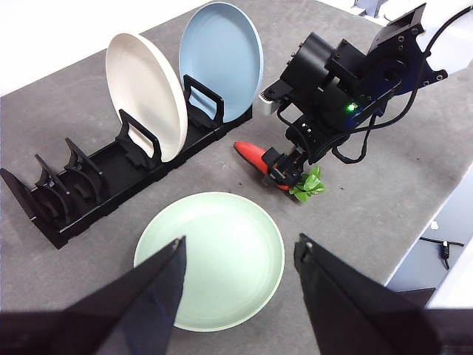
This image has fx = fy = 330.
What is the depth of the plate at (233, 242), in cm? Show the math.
Physical span ~ 19.2 cm
Edges: (176, 202), (252, 315)
Apparent span = sqrt((252 - 176)**2 + (315 - 202)**2) = 136 px
Distance from the camera = focal length * physical span / apparent span = 330 * 19.2 / 136 = 46.6 cm
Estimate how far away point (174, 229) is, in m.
0.49
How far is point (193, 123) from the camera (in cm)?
62.7
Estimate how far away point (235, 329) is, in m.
0.42
